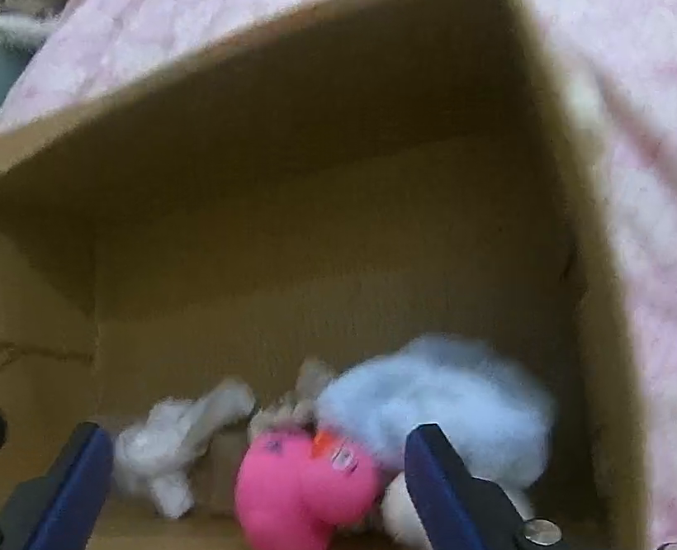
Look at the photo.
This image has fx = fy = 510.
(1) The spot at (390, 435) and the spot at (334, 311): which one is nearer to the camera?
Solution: Out of the spot at (390, 435) and the spot at (334, 311), closest to the camera is the spot at (390, 435).
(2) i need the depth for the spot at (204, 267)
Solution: From the viewpoint of this photo, the spot at (204, 267) is 11.0 inches away.
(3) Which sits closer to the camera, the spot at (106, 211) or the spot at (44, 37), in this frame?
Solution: Between the spot at (44, 37) and the spot at (106, 211), the nearer to the camera turns out to be the spot at (106, 211).
